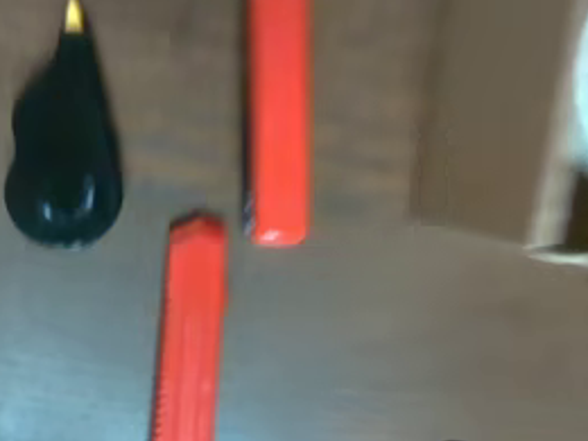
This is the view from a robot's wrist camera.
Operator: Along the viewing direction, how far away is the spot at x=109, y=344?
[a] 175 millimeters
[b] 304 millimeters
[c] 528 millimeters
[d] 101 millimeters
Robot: [b] 304 millimeters
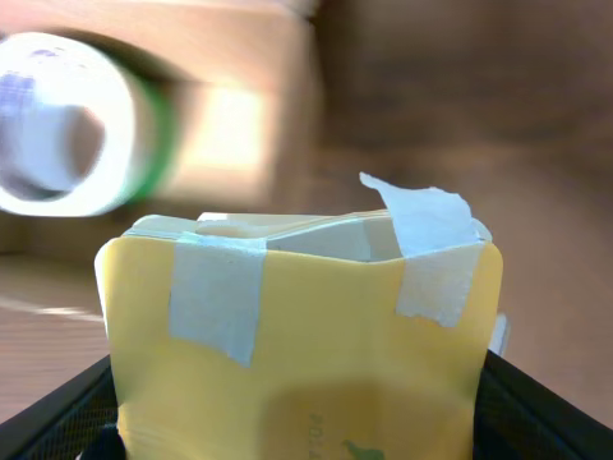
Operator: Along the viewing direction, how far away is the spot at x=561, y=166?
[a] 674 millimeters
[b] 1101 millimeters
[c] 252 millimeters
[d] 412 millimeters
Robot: [c] 252 millimeters
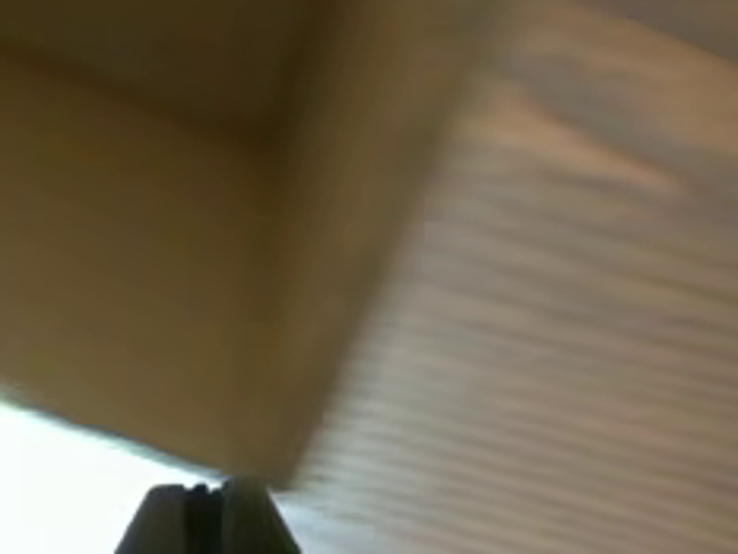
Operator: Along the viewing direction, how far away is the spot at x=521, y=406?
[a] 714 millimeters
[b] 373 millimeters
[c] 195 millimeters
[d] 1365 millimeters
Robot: [c] 195 millimeters
